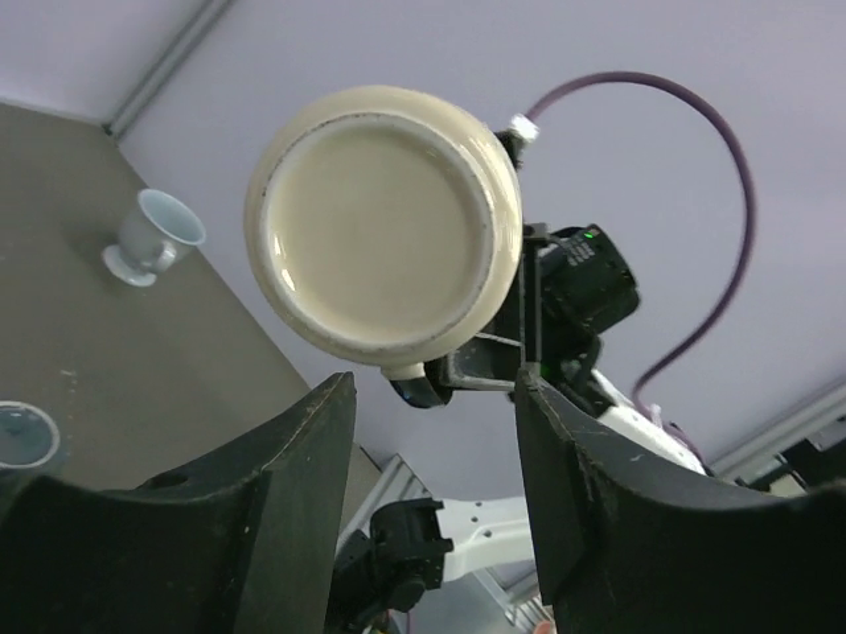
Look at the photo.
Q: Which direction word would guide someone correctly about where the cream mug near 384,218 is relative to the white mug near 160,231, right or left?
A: right
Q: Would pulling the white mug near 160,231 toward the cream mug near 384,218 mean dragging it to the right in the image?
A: yes
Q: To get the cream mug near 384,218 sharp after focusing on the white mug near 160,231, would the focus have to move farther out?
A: no
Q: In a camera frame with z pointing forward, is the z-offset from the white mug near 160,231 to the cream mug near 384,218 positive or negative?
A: negative
